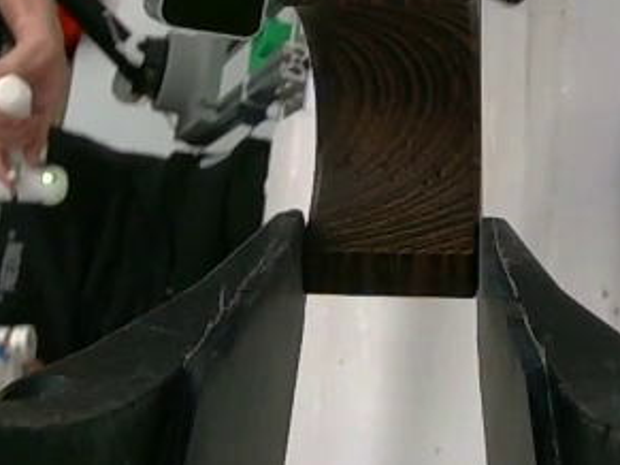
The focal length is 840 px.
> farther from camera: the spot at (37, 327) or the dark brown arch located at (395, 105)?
Of the spot at (37, 327) and the dark brown arch located at (395, 105), the camera is farther from the spot at (37, 327).
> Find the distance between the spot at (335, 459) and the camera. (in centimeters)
The camera sees the spot at (335, 459) at a depth of 65.6 centimeters.
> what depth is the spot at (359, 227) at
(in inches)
The spot at (359, 227) appears at a camera distance of 5.8 inches.
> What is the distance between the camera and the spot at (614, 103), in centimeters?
From where the picture was taken, the spot at (614, 103) is about 38.5 centimeters away.
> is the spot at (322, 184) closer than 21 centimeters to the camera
Yes
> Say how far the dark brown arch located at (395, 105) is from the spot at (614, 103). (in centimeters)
The estimated distance from the spot at (614, 103) to the dark brown arch located at (395, 105) is 27.5 centimeters.
